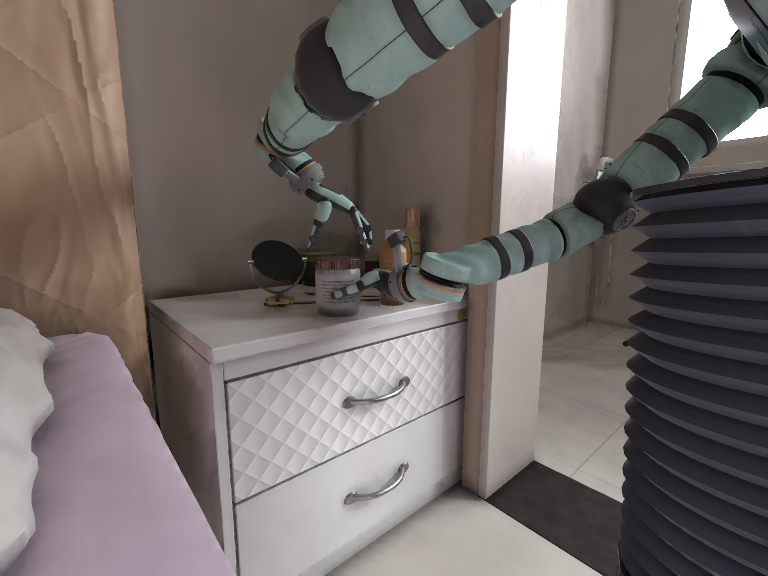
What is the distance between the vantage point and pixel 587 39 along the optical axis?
200.2 cm

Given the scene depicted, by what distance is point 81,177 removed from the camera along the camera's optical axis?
0.488m

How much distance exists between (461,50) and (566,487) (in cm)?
103.1

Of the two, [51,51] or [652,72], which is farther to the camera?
[652,72]

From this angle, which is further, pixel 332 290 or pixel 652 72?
pixel 652 72

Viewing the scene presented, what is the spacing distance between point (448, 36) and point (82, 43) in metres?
0.476

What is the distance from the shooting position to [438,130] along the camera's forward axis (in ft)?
2.917

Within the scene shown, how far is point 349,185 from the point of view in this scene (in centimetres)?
111.6

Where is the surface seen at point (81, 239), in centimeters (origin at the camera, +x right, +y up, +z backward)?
(-40.1, 6.4, -49.6)

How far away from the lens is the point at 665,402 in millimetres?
348

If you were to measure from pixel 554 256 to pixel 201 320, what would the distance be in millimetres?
583

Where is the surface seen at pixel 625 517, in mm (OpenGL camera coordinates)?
(265, -252, -410)

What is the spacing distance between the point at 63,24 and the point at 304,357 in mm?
523

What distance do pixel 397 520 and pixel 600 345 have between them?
1637 mm

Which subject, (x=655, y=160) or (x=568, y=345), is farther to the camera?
(x=568, y=345)

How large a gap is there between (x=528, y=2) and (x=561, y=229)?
482 mm

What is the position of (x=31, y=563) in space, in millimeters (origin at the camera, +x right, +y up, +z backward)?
(-140, -109, -148)

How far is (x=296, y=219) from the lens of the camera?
1.016 meters

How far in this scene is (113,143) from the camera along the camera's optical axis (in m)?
0.508

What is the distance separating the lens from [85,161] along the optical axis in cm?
48.9

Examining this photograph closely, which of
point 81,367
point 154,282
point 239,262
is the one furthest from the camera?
point 239,262

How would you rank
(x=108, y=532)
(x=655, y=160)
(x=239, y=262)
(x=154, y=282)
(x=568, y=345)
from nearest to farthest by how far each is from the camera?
(x=108, y=532) → (x=655, y=160) → (x=154, y=282) → (x=239, y=262) → (x=568, y=345)

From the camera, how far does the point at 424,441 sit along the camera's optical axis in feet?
2.623
